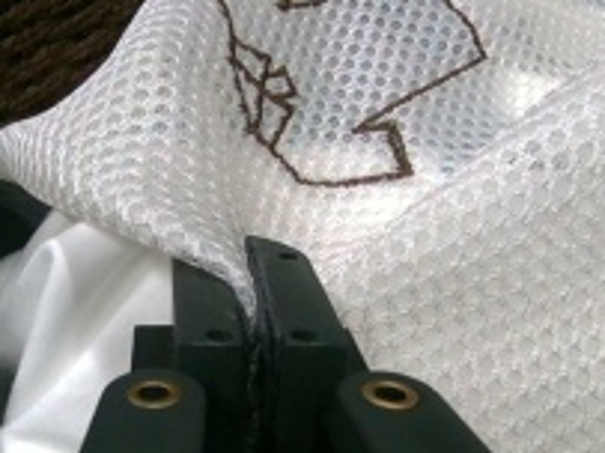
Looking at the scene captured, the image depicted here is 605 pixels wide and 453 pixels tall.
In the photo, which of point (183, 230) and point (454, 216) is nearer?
point (183, 230)

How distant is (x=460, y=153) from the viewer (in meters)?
0.186

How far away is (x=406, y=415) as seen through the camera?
70 millimetres

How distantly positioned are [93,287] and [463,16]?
0.132 m

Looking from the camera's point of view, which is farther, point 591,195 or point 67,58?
point 67,58

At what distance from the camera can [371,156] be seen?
0.177 meters

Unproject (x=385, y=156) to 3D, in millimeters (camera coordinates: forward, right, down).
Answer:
(178, 21, -18)

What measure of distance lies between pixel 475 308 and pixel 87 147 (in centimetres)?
8.8

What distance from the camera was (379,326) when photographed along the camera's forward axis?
132mm

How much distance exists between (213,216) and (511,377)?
70 mm

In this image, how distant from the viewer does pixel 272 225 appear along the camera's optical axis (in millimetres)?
159

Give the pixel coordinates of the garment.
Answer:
(58, 314)

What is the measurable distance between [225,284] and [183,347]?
20mm

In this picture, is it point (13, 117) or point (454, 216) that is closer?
point (454, 216)

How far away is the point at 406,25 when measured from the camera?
0.617ft

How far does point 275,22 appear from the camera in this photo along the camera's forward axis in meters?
0.169

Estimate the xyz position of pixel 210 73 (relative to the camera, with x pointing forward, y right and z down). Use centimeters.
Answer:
(15.1, -2.2, -3.5)

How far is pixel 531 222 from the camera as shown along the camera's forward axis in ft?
0.490
